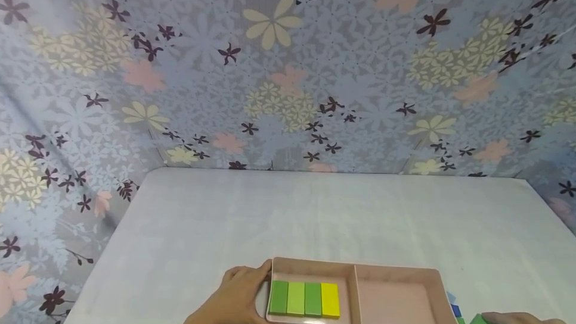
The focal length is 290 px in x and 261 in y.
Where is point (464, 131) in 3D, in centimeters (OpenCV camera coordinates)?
(38.5, -7.3, 65.3)

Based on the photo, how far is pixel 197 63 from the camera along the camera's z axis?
0.51m

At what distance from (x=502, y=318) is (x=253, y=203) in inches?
19.52

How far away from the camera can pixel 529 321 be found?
1.256 feet

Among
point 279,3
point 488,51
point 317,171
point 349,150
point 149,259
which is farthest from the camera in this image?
point 317,171

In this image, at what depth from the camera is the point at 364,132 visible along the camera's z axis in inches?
25.78

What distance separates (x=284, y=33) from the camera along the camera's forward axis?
0.47 m

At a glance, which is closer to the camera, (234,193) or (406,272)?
(406,272)

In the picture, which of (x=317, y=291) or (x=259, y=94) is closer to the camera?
(x=317, y=291)

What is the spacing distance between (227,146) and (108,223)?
0.36 m

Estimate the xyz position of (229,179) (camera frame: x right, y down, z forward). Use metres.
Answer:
(-0.157, 0.051, 0.763)

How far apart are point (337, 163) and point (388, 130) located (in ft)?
0.53

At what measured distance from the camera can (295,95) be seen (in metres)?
0.57

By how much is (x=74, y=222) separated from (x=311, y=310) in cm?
49.9

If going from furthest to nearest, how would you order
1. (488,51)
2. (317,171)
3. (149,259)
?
(317,171) → (149,259) → (488,51)

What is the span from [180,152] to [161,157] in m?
0.06

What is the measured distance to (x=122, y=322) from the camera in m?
0.47

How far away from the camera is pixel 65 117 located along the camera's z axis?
52.3cm

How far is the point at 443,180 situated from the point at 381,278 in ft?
1.29

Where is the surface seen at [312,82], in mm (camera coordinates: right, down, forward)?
(45, -164, 546)

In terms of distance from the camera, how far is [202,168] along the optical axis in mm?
790

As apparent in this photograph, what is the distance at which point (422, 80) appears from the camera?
0.54 m

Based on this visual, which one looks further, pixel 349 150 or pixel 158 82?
pixel 349 150
